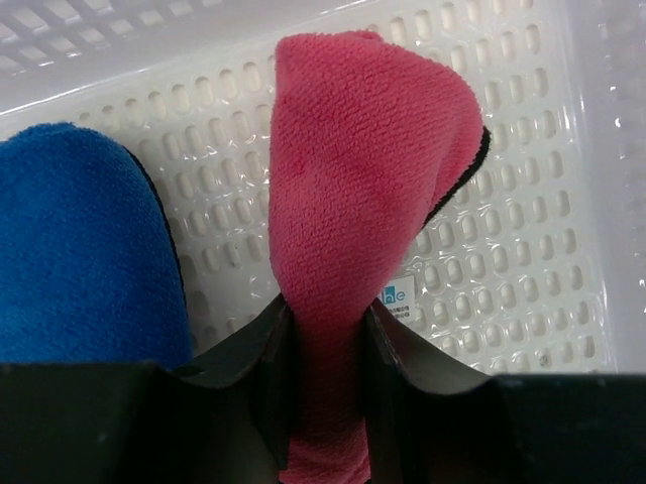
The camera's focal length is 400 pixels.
[INFO] end effector to the white care label near x=398, y=294 axial (centimeters): 1
[INFO] end effector tip to the pink towel near x=378, y=125 distance (centimeters): 7
[INFO] the white care label near x=398, y=294 offset from gripper (L/R) (centimeters; use signs: + is right): 3
